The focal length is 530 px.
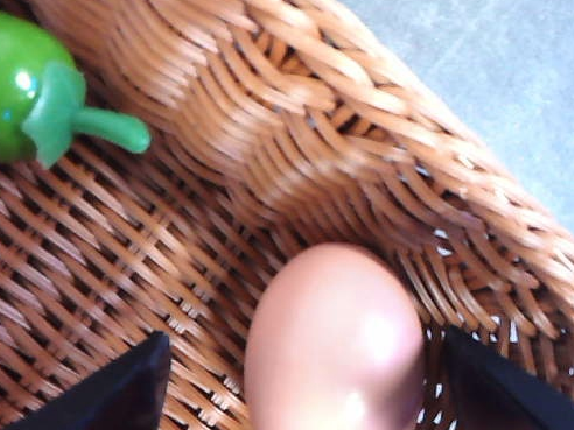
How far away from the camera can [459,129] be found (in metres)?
0.104

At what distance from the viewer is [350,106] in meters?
0.102

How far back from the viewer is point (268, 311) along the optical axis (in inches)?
4.95

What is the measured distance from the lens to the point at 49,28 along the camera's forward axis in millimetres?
132

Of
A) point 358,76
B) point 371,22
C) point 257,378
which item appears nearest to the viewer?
point 358,76

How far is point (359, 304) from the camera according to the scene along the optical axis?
0.118m

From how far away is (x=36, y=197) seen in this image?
0.460ft

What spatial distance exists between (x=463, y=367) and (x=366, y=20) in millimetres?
108

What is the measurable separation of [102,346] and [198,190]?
49 mm

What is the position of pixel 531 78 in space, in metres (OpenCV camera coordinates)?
(0.081, -0.045, 0.173)

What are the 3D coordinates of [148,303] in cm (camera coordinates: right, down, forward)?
(-3.8, 2.4, 14.8)

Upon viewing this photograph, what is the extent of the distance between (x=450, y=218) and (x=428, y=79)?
0.074 metres

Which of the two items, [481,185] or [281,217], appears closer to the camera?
[481,185]

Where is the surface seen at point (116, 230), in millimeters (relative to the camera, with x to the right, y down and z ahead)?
(-46, 4, 146)

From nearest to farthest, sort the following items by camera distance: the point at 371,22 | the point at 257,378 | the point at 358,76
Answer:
the point at 358,76, the point at 257,378, the point at 371,22

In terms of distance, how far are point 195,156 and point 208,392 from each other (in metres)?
0.066

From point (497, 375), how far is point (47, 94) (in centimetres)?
10.3

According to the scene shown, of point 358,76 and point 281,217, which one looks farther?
point 281,217

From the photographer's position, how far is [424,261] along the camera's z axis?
0.127 m

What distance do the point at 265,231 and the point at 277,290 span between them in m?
0.028

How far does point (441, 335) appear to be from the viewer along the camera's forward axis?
137 mm

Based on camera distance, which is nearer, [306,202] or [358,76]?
[358,76]

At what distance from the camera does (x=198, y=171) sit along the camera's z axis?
0.473ft
